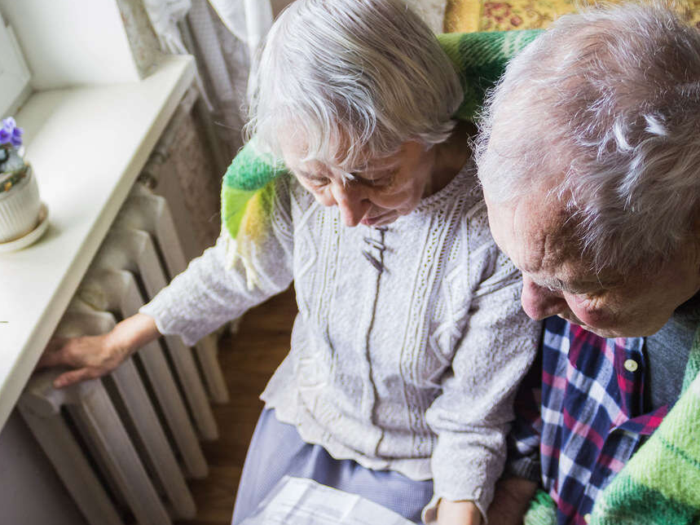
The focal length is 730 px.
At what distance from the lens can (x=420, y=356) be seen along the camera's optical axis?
106 centimetres

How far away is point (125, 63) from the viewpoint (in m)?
1.51

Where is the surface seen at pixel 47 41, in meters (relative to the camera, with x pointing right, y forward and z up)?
(-0.59, 1.48, 0.43)

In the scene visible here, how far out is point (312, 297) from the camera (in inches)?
44.6

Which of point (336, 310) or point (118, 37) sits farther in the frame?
point (118, 37)

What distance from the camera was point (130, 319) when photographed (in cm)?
121

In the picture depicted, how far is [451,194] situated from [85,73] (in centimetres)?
92

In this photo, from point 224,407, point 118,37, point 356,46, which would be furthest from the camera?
point 224,407

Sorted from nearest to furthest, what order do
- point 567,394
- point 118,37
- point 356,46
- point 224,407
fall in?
point 356,46 → point 567,394 → point 118,37 → point 224,407

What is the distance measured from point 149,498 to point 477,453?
0.70 m

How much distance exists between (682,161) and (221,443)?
151cm

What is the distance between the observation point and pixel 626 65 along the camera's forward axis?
0.61 m

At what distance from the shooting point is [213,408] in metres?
1.95

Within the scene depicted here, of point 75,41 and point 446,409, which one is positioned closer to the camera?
point 446,409

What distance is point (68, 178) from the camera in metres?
1.33

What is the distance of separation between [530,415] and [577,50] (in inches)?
24.5

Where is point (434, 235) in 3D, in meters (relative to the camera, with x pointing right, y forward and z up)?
(0.12, 1.00, 0.04)

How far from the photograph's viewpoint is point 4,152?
3.62 feet

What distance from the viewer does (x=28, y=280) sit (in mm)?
1153

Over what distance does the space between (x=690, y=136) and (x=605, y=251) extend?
4.9 inches

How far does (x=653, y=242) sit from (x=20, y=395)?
953 millimetres

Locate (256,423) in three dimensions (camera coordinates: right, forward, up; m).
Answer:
(-0.24, 1.91, -0.42)

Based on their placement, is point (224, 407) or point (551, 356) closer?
point (551, 356)
